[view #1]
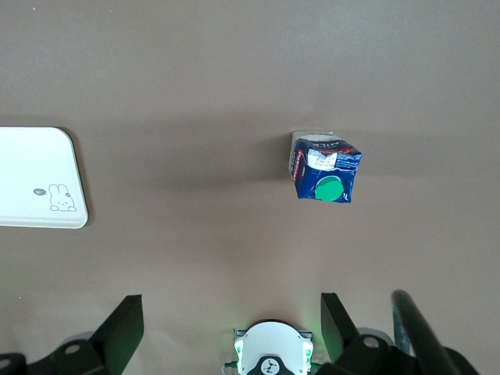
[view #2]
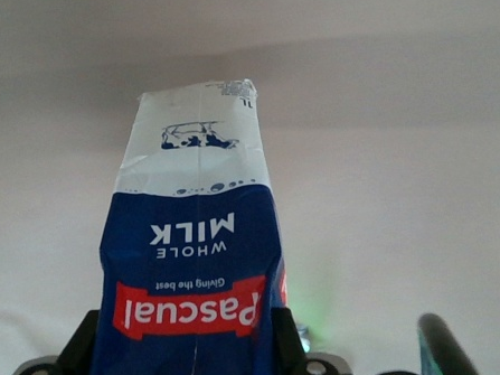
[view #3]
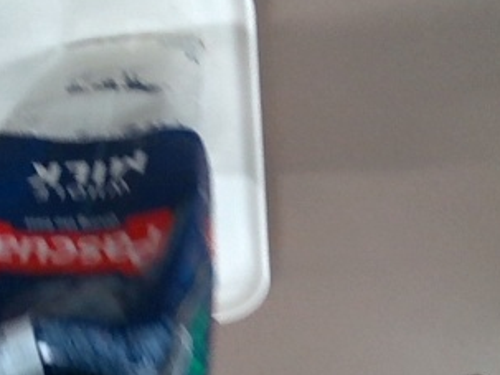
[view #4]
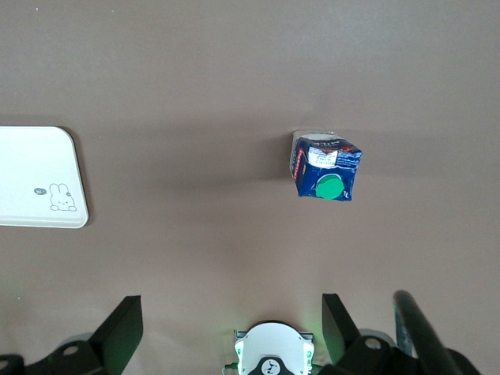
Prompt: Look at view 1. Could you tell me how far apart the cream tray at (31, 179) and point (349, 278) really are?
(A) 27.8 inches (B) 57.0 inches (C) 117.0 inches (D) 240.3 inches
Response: (A) 27.8 inches

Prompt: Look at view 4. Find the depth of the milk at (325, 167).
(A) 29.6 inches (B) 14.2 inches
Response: (B) 14.2 inches

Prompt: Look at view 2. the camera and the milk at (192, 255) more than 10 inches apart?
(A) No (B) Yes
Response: (A) No

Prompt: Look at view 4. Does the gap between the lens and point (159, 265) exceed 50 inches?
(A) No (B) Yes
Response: (A) No

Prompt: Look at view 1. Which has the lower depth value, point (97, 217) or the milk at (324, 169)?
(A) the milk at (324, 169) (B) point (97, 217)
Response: (A) the milk at (324, 169)

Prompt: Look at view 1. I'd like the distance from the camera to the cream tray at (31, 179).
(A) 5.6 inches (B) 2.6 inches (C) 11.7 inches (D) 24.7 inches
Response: (D) 24.7 inches

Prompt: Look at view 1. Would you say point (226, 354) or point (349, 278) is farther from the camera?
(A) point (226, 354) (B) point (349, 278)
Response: (A) point (226, 354)

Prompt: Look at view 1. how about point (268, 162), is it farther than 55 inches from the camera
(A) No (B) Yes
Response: (A) No

